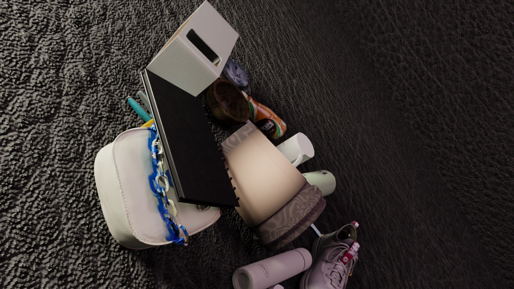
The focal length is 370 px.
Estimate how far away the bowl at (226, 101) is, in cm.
89.1
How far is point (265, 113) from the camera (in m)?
0.967
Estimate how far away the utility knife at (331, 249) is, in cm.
98.7
